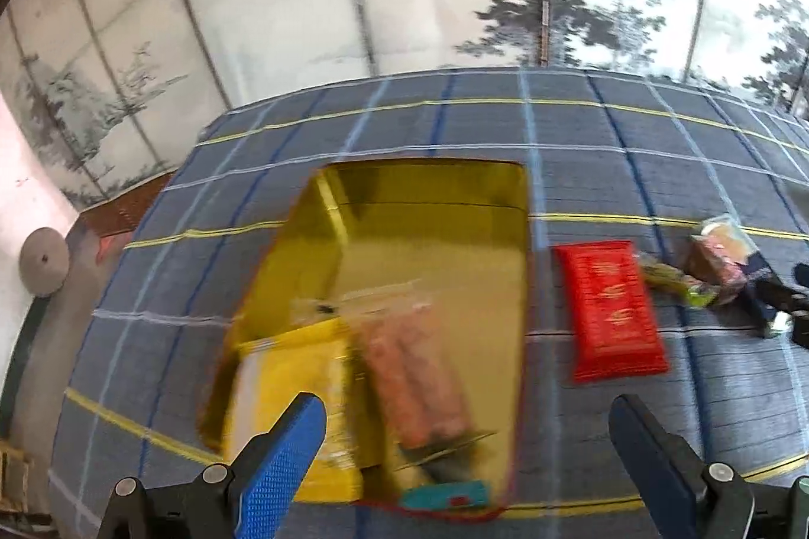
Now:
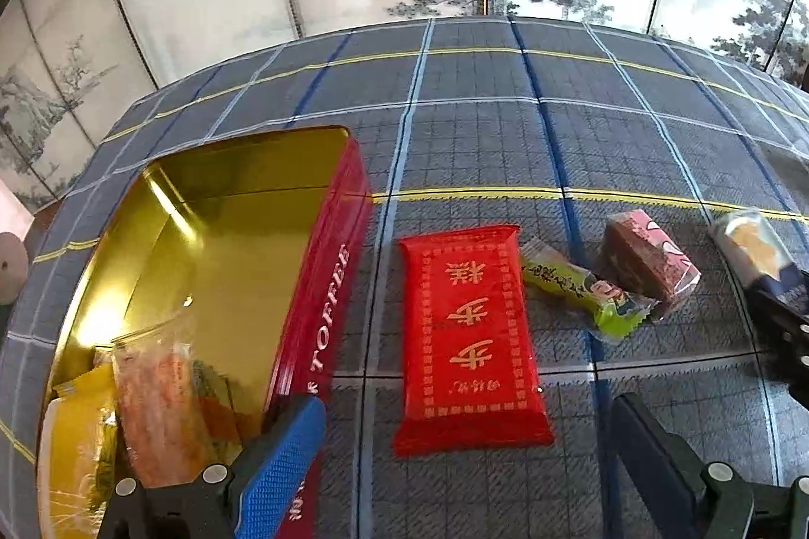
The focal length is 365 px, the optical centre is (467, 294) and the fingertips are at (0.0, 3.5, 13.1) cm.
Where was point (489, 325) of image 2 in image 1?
[627, 300]
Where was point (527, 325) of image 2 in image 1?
[647, 301]
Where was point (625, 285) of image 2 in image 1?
[700, 279]
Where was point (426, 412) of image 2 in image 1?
[597, 350]
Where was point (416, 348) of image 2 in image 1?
[583, 313]
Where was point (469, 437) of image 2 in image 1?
[620, 368]
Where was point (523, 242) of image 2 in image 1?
[634, 251]
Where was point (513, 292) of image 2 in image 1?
[636, 281]
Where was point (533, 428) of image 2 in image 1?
[658, 362]
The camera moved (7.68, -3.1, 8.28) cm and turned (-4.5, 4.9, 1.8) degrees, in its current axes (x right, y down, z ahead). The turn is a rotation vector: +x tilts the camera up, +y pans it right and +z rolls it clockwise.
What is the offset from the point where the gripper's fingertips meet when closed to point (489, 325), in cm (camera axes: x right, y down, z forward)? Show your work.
Same point in image 1: (627, 300)
Lens distortion: too large to triangulate
Depth ≈ 15.3 cm
Right of the camera = (x - centre x) · depth / focal length = (489 - 467) · 15.3 / 365 = 0.9 cm
Down from the camera = (y - centre y) · depth / focal length = (325 - 294) · 15.3 / 365 = 1.3 cm
From the fingertips = (right, down, depth) - fingertips = (0.9, 1.3, 15.3) - (0.0, 3.5, 13.1) = (0.9, -2.2, 2.2) cm
Between the fingers? no
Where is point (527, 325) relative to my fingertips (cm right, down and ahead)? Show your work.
Same point in image 1: (647, 301)
Lens distortion: too large to triangulate
Depth ≈ 15.1 cm
Right of the camera = (x - centre x) · depth / focal length = (527 - 467) · 15.1 / 365 = 2.5 cm
Down from the camera = (y - centre y) · depth / focal length = (325 - 294) · 15.1 / 365 = 1.3 cm
From the fingertips = (right, down, depth) - fingertips = (2.5, 1.3, 15.1) - (0.0, 3.5, 13.1) = (2.5, -2.2, 2.0) cm
Between the fingers? no
